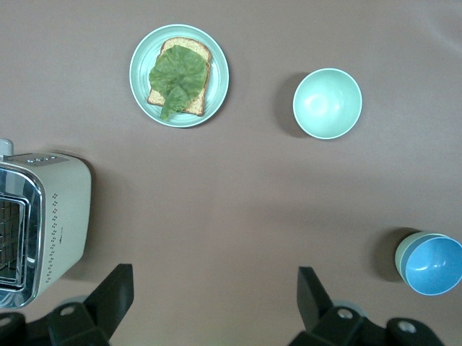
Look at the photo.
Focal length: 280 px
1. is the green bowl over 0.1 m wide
Yep
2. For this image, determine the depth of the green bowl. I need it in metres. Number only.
0.583
